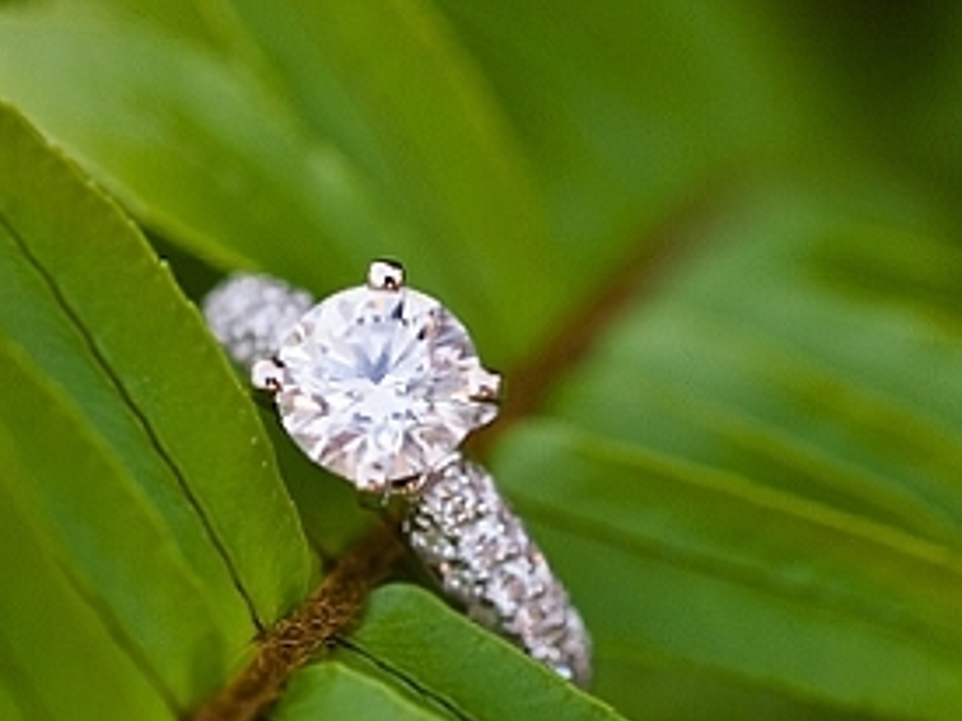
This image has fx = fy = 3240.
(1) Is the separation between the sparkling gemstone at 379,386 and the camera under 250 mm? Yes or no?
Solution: Yes
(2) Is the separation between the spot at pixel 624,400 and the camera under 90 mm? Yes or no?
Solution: No
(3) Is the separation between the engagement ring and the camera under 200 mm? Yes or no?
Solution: Yes
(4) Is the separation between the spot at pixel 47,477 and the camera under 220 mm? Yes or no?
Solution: Yes
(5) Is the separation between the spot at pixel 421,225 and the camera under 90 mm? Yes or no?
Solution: No
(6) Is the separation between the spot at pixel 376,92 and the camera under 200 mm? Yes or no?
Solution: Yes
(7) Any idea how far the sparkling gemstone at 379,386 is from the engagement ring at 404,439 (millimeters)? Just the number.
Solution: 2
